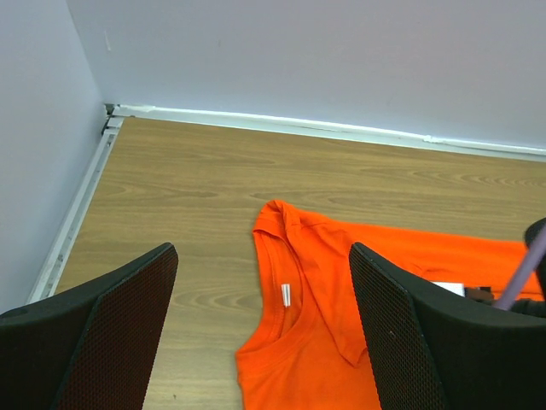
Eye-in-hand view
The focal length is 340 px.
Left or right: where is the small white label at 285,286 relative to the jaws?
Answer:
right
How much more forward travel do the fingers need to be level with the t-shirt at 304,359 in cm? A rough figure will do. Just the number.
Answer:
3
In this picture, the t-shirt at 304,359 is left of the gripper or right?
Answer:
right
